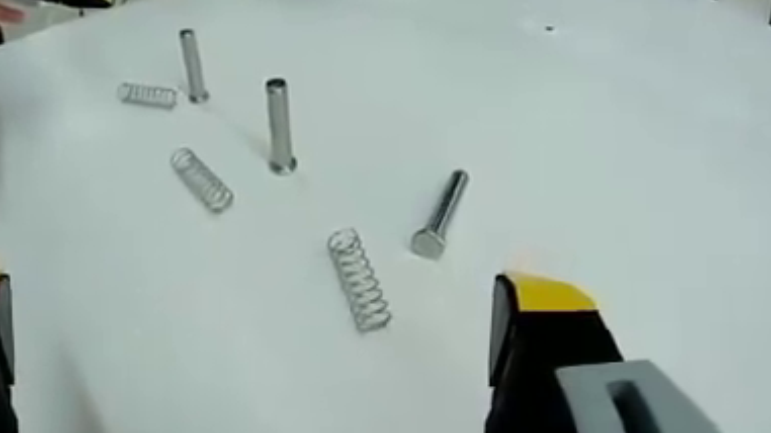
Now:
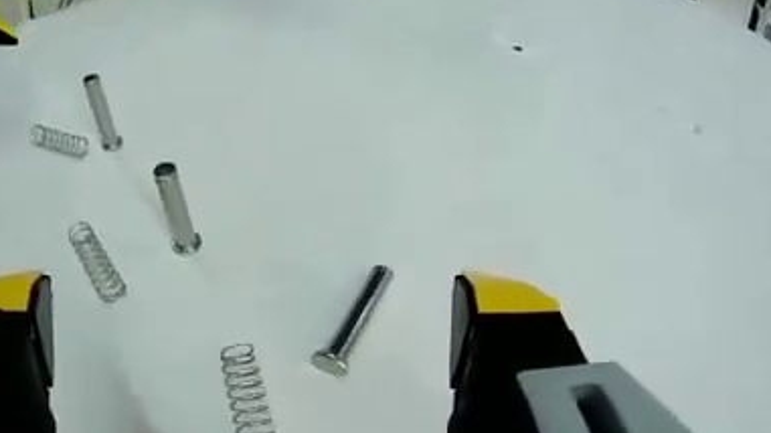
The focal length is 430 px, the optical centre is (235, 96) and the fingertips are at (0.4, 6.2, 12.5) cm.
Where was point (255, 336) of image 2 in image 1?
[356, 226]
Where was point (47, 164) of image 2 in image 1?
[136, 116]
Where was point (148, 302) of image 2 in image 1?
[253, 212]
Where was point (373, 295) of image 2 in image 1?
[455, 189]
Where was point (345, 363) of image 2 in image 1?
[443, 239]
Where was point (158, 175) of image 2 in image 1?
[270, 87]
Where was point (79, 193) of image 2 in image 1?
[172, 134]
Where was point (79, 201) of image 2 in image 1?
[174, 140]
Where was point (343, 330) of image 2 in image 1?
[437, 214]
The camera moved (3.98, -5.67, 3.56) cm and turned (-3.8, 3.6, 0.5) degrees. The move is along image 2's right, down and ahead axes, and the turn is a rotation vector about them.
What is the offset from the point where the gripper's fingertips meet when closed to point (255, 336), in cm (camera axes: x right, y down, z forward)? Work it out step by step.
Same point in image 1: (356, 226)
Lens distortion: too large to triangulate
Depth ≈ 17.6 cm
Right of the camera ≈ 0.9 cm
Down from the camera ≈ 11.1 cm
Offset = (right, down, depth) − fingertips = (0.9, 11.1, 17.6) − (0.4, 6.2, 12.5) = (0.5, 4.9, 5.1) cm
Between the fingers? no
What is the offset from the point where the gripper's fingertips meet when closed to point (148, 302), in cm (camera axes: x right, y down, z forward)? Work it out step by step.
Same point in image 1: (253, 212)
Lens distortion: too large to triangulate
Depth ≈ 19.6 cm
Right of the camera ≈ -4.4 cm
Down from the camera ≈ 10.4 cm
Offset = (right, down, depth) − fingertips = (-4.4, 10.4, 19.6) − (0.4, 6.2, 12.5) = (-4.8, 4.2, 7.1) cm
Between the fingers? no
